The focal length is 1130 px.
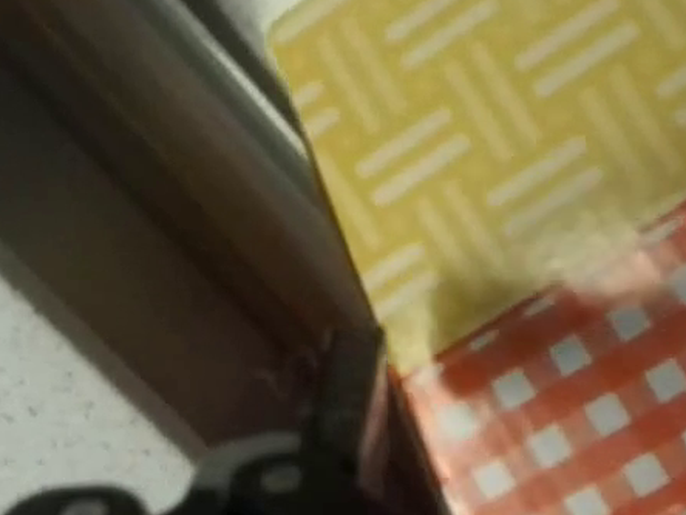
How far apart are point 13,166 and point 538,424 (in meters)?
0.185

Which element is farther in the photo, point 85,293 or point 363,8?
point 85,293

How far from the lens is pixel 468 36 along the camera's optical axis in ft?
0.579

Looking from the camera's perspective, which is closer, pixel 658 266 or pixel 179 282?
pixel 658 266

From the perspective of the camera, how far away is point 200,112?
0.378 m

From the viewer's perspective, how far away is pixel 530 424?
17.1 centimetres

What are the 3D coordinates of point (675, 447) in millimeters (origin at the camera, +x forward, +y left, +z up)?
(164, -49, -28)

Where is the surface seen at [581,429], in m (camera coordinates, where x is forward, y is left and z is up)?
(0.168, -0.036, -0.026)

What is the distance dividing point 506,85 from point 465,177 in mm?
15

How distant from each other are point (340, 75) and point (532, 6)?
1.31 inches

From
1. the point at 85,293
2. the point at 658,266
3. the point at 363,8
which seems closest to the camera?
the point at 658,266

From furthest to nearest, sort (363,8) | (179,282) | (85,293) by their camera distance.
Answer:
(179,282) → (85,293) → (363,8)

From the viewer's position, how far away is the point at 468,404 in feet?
0.572

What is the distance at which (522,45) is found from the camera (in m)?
0.173

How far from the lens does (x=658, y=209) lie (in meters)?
0.164

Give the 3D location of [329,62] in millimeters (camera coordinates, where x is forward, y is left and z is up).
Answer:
(186, 2, 32)

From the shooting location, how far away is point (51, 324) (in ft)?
0.932

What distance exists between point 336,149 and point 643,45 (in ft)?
0.170

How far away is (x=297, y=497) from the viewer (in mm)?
114

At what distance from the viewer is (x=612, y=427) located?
16.7 centimetres

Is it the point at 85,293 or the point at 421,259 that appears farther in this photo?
the point at 85,293

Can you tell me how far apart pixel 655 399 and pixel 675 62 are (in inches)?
1.98
